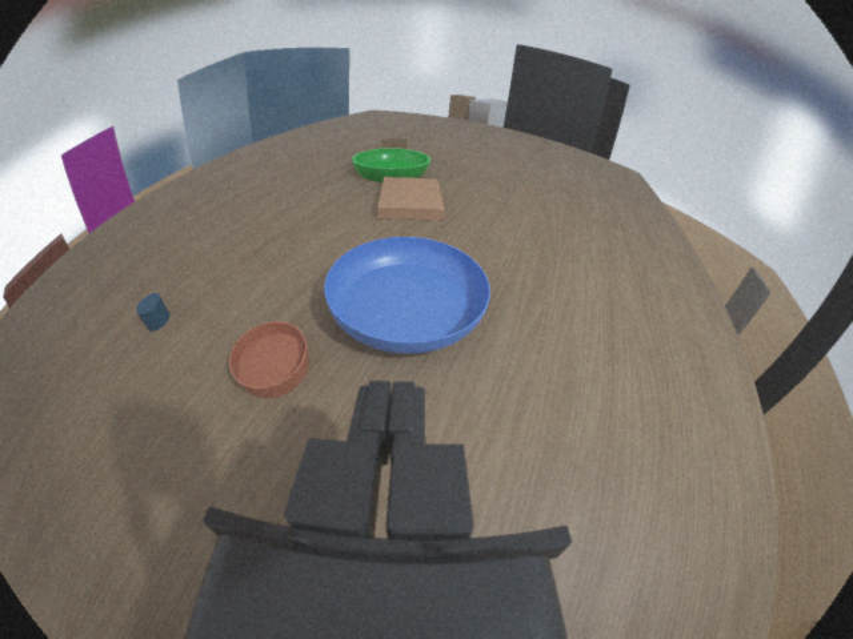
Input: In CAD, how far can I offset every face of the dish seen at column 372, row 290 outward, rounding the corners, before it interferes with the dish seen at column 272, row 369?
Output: ~2.6 centimetres
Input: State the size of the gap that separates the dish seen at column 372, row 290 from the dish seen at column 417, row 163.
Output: ~21.2 centimetres
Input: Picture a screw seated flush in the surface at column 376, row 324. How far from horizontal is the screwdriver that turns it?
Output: ~90°
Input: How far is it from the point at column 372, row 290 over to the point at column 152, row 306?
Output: ~21.5 centimetres
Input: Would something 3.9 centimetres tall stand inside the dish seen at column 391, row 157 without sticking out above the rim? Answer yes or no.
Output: no
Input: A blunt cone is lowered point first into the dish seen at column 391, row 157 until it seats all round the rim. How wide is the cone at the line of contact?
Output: ~12.7 centimetres
